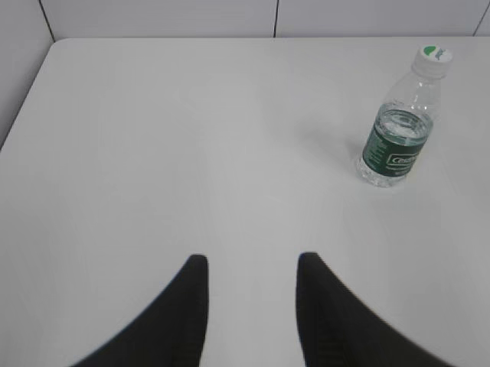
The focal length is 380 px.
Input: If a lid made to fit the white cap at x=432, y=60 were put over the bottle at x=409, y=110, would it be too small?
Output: Yes.
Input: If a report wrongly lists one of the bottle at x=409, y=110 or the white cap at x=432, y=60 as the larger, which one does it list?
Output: The white cap.
